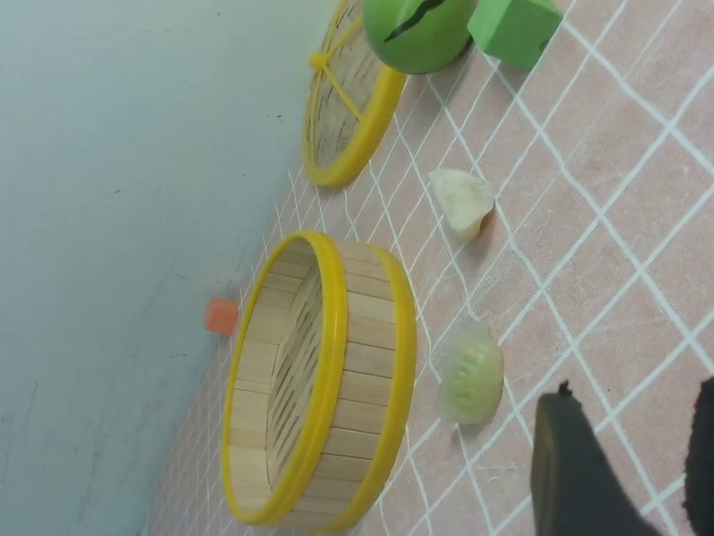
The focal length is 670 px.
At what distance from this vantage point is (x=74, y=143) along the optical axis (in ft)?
2.545

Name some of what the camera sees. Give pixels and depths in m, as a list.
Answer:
- pale green dumpling [471,372]: 0.354 m
- steamer [365,372]: 0.429 m

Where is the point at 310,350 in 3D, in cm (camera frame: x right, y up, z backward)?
(-3.7, -6.5, -53.5)

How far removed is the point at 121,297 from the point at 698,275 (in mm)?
784

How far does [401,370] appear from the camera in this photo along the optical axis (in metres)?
0.439

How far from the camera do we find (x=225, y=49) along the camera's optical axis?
0.743 metres

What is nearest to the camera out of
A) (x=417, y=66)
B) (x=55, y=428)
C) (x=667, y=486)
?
(x=667, y=486)

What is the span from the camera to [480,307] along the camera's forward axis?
0.393 m

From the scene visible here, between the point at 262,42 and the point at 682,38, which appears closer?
the point at 682,38

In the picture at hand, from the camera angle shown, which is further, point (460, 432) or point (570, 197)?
point (460, 432)

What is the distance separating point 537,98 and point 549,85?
0.034 feet

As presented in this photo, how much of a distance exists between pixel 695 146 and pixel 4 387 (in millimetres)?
945

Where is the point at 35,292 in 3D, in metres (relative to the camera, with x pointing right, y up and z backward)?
(-0.412, -0.032, -0.876)

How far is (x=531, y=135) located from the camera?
0.383m

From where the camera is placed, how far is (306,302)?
1.892 ft

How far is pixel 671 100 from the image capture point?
295 mm

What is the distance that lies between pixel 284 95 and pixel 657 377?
604 millimetres

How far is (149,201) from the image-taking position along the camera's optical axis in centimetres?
83.3
